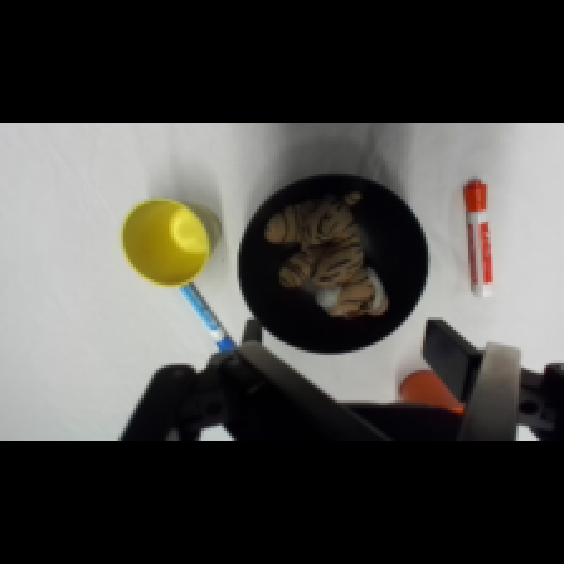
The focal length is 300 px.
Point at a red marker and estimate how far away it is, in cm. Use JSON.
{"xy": [477, 192], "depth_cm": 30.1}
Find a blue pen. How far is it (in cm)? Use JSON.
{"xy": [220, 336], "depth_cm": 36.6}
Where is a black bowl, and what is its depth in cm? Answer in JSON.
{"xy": [394, 242], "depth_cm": 30.7}
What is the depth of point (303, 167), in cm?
31.3
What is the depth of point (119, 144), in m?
0.316
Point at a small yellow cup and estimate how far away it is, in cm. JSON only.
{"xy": [169, 242], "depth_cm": 33.5}
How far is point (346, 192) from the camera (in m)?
0.293
